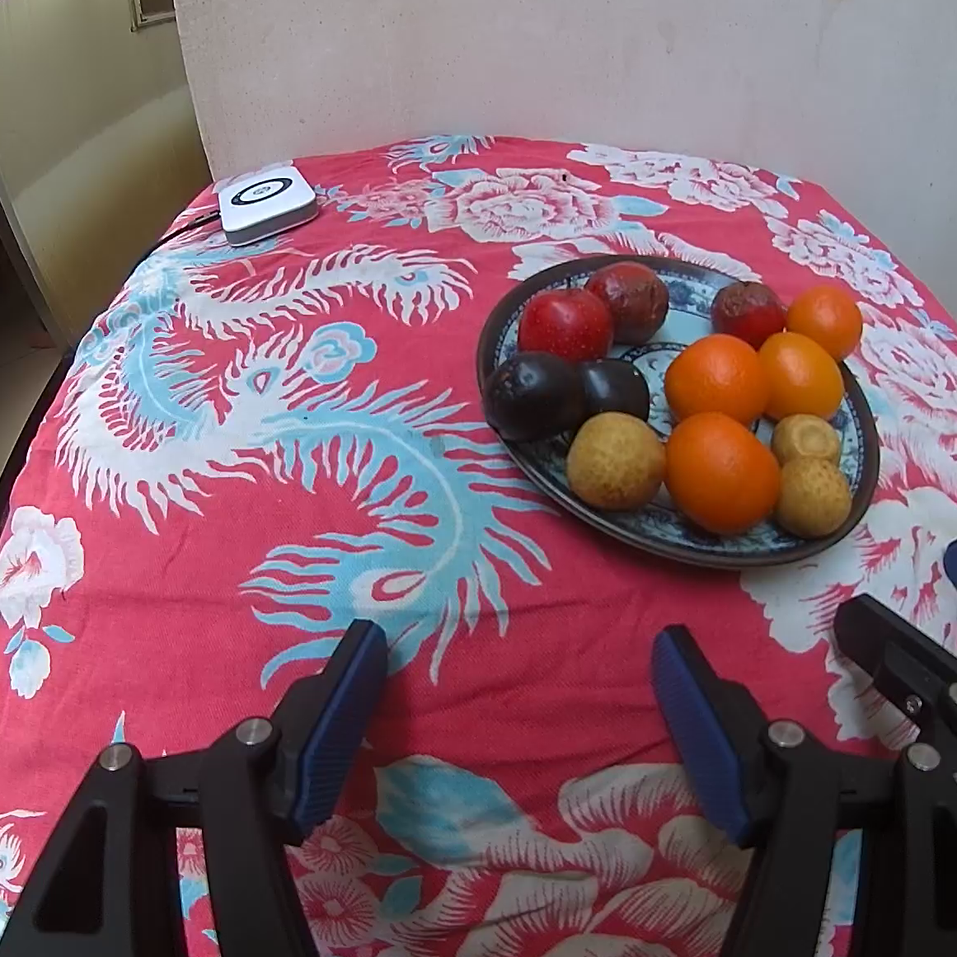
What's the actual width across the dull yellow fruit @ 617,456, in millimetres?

25 mm

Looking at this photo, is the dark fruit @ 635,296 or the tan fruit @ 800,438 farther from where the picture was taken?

the dark fruit

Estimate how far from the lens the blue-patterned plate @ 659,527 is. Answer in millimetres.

134 mm

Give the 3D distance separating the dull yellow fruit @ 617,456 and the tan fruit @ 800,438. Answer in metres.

0.066 m

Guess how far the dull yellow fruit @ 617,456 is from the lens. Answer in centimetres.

12.1 cm

